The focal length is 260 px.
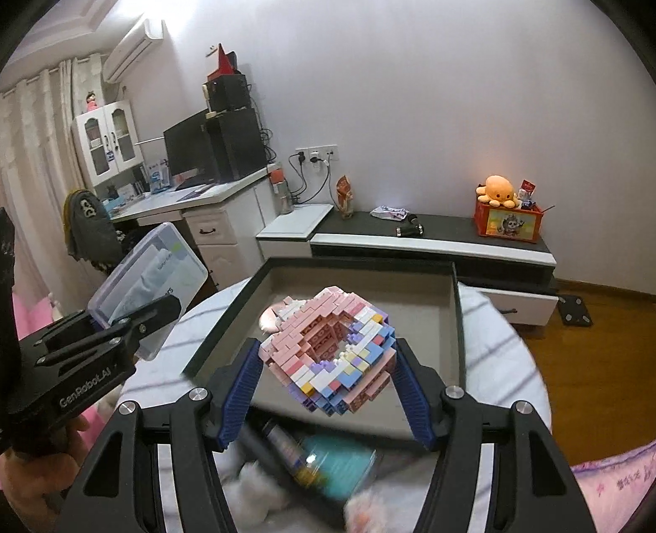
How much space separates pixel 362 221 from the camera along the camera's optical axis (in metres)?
1.32

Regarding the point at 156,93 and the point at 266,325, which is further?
the point at 156,93

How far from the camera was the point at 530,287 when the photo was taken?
0.87 metres

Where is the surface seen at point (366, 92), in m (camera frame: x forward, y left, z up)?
(1.058, -0.193, 0.866)

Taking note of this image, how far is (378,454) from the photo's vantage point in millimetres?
186

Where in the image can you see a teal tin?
(337,460)

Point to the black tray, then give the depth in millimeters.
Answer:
(229, 322), 312 millimeters

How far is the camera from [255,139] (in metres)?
1.26

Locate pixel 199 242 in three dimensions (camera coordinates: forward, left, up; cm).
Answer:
(124.9, 68.1, 13.4)

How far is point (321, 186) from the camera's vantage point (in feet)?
4.73

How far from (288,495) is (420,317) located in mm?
263

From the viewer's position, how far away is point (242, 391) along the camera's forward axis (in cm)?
8.3

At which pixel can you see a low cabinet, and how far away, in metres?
(433,239), 1.071 metres

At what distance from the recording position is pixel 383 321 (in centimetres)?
10.5

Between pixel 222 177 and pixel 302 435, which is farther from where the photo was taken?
pixel 222 177

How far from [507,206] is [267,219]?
122.2 cm

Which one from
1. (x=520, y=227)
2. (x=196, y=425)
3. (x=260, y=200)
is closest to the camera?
(x=196, y=425)

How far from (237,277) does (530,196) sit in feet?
5.26

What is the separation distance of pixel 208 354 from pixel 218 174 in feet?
3.91

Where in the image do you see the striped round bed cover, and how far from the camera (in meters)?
[503,343], 0.254 meters

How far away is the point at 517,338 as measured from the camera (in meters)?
0.25
